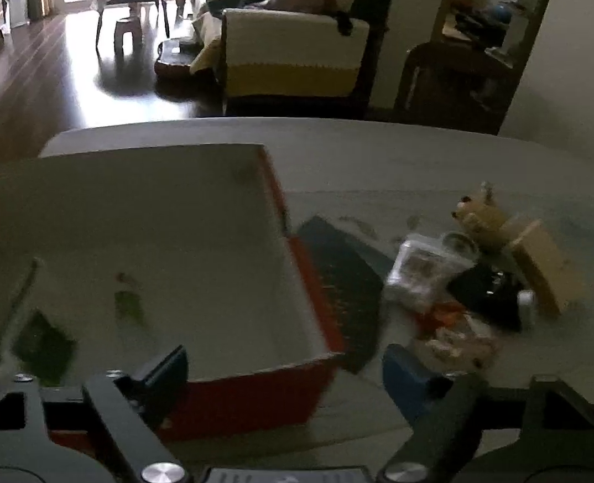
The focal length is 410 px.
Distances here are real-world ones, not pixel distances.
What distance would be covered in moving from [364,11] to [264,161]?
1932 mm

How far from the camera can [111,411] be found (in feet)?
0.253

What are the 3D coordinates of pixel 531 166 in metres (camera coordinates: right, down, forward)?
(0.446, -0.145, 0.691)

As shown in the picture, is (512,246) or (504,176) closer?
(512,246)

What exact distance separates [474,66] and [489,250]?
96.8 centimetres

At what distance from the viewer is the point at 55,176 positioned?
0.316 meters

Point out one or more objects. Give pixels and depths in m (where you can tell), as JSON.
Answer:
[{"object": "small green tube", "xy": [130, 302], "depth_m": 0.341}, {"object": "clear wrapped pack", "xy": [423, 266]}, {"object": "plush toy", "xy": [478, 213], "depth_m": 0.462}, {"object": "red cardboard box", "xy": [312, 294], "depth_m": 0.254}, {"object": "tan box", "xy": [545, 260], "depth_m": 0.413}, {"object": "dark leaf-shaped mat", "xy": [345, 282], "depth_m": 0.413}]

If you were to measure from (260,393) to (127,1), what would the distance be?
3260 millimetres

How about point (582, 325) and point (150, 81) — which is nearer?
point (582, 325)

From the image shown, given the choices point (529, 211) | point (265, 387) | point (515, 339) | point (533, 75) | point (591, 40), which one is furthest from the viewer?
point (533, 75)

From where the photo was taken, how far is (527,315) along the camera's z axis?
15.05 inches

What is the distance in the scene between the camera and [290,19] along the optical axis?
5.618 feet

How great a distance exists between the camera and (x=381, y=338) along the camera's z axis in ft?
1.206

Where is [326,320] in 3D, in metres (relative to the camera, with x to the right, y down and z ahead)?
(0.017, 0.046, 0.241)

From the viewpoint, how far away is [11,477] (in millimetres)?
48

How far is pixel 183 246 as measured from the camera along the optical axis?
15.65 inches

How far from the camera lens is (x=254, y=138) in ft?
1.919

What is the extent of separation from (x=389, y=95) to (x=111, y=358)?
7.269 ft
